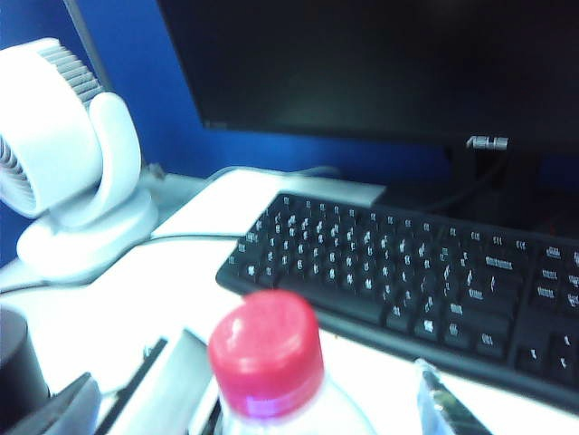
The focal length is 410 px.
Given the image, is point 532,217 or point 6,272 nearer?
point 532,217

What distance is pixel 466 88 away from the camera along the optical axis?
0.308 metres

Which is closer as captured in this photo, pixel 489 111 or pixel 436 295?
pixel 489 111

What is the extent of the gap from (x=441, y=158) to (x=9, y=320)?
0.457 meters

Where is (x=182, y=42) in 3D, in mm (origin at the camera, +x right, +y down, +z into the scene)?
(-113, -175, 417)

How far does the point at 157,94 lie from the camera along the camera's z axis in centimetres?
71.6

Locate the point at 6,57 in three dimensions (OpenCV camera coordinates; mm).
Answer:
(-353, -194, 502)

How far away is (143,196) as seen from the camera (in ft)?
2.185

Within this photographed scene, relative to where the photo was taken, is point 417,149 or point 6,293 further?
point 6,293

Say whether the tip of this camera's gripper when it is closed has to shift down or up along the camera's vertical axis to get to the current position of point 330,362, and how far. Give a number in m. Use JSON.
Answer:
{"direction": "down", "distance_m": 0.088}

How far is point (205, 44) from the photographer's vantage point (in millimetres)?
404

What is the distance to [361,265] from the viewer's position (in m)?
0.400

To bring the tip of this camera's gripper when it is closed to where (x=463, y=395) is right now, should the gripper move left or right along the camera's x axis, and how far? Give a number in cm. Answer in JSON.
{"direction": "right", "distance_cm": 13.5}

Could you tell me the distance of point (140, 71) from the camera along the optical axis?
0.704 metres

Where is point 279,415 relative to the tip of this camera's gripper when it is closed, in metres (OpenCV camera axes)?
(0.005, 0.008, -0.001)

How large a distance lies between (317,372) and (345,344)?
0.919ft

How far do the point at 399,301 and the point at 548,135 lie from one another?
0.570 ft

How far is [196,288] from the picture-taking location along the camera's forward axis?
0.461 meters

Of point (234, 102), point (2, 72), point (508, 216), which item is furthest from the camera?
point (2, 72)

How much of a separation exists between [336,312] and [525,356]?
0.150m

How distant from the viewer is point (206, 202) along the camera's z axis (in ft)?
1.994

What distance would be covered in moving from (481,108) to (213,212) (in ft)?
1.247

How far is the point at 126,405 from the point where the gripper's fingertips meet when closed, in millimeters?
81

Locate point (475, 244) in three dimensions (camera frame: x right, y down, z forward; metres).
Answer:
(0.168, 0.026, 0.385)

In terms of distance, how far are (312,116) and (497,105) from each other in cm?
16.1

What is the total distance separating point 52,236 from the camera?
0.616 meters

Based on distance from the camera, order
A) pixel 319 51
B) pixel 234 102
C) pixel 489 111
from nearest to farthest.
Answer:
1. pixel 489 111
2. pixel 319 51
3. pixel 234 102
